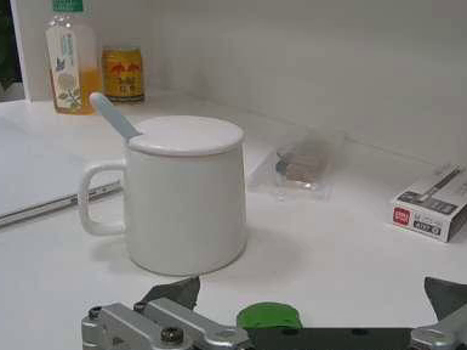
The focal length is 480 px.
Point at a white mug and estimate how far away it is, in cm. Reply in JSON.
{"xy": [183, 229], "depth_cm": 32.8}
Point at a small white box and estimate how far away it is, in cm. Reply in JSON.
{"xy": [437, 204], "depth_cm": 42.6}
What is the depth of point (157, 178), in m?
0.315
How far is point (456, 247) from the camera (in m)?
0.403
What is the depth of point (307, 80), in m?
0.691
